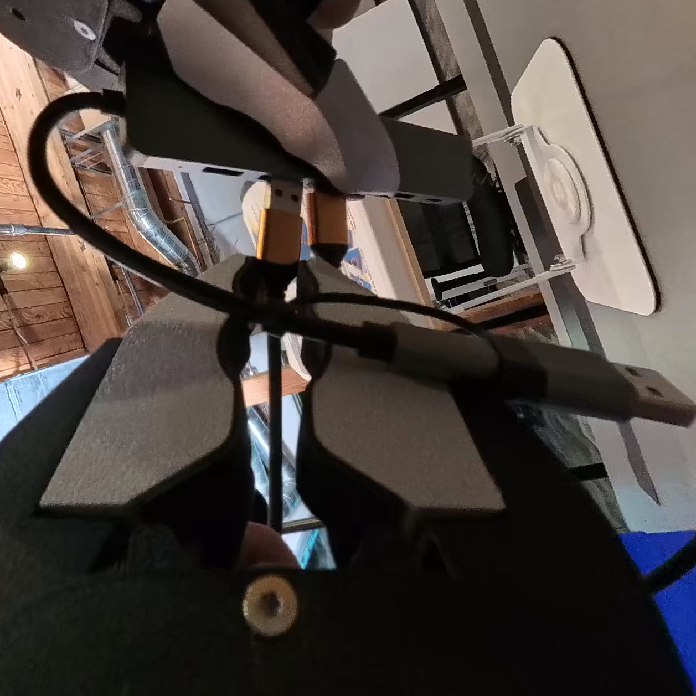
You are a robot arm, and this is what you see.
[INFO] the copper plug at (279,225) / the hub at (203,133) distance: 0.03 meters
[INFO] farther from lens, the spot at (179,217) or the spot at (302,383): the spot at (179,217)
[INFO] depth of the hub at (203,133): 0.11 meters
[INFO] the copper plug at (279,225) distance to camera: 0.13 meters
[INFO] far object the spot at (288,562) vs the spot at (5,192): the spot at (5,192)
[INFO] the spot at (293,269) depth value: 0.14 meters
